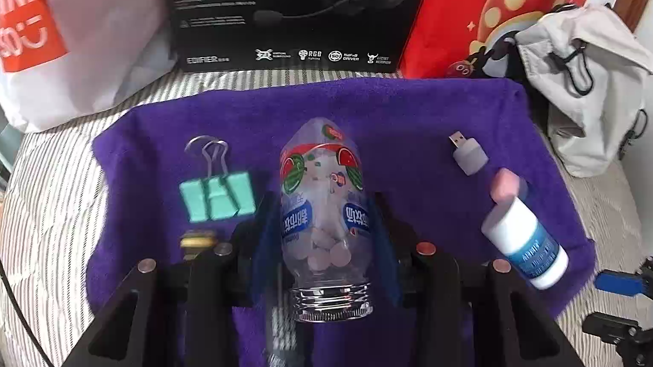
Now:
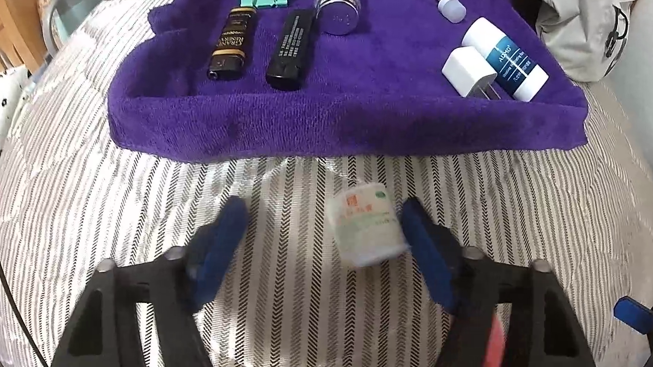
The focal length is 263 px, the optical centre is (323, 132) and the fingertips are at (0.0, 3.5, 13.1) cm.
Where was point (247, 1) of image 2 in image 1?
[198, 212]
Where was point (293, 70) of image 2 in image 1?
out of view
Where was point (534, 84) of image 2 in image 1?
[555, 273]
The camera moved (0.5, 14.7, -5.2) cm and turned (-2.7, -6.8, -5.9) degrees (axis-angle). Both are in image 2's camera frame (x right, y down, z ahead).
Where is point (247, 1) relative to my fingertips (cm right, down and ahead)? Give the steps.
Match in image 1: (198, 212)
Lens distortion: too large to triangulate
Estimated depth ≈ 20.0 cm
Right of the camera ≈ -6.6 cm
Down from the camera ≈ -11.4 cm
Offset = (right, down, depth) - fingertips = (-6.6, -11.4, 20.0) - (0.0, 3.5, 13.1) = (-6.6, -14.9, 6.9) cm
Between the fingers? no
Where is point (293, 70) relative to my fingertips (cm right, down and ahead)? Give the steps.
Match in image 1: out of view, so can't triangulate
Estimated depth ≈ 15.1 cm
Right of the camera ≈ -1.8 cm
Down from the camera ≈ -3.7 cm
Offset = (right, down, depth) - fingertips = (-1.8, -3.7, 15.1) - (0.0, 3.5, 13.1) = (-1.8, -7.2, 2.0) cm
Between the fingers? no
